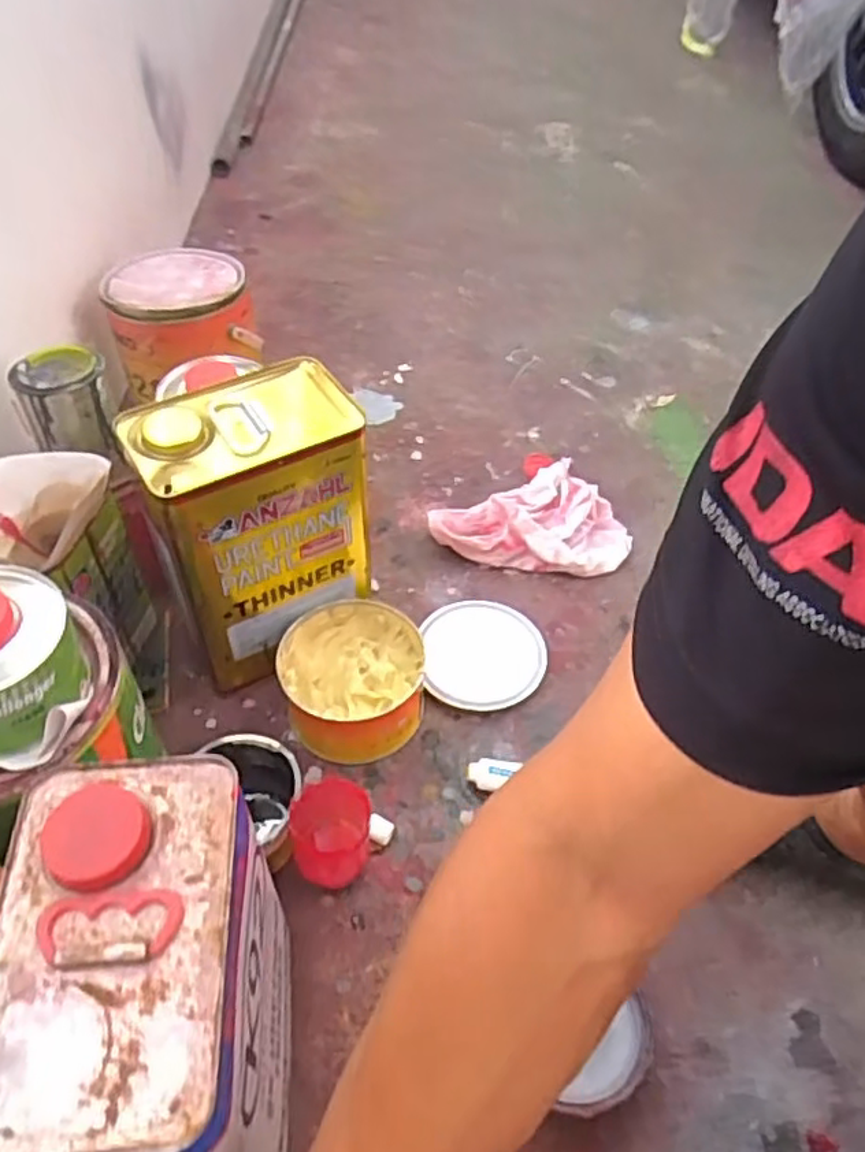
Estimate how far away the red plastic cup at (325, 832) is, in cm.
58.9
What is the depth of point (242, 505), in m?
0.631
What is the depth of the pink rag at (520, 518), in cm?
83.0
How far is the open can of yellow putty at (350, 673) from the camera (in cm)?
69.6
